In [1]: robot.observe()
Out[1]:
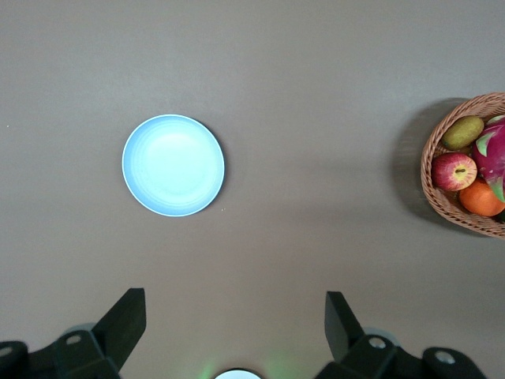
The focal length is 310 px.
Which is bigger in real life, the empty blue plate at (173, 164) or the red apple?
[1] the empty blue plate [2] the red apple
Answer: 1
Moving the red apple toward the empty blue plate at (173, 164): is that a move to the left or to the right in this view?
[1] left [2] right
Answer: 1
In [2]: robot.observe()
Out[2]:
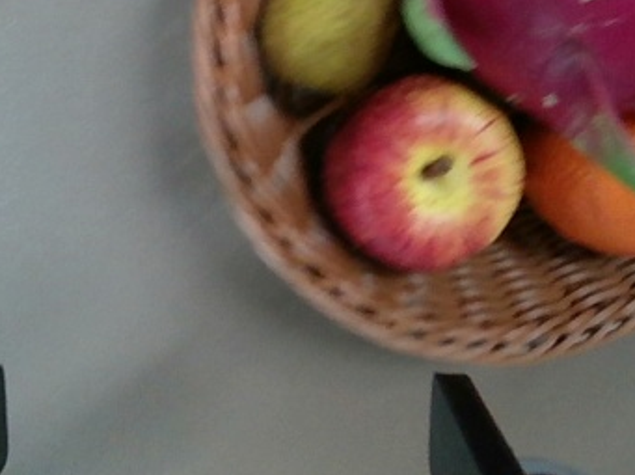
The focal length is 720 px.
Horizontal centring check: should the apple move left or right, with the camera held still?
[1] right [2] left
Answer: 2
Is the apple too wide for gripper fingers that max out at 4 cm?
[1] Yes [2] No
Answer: 1
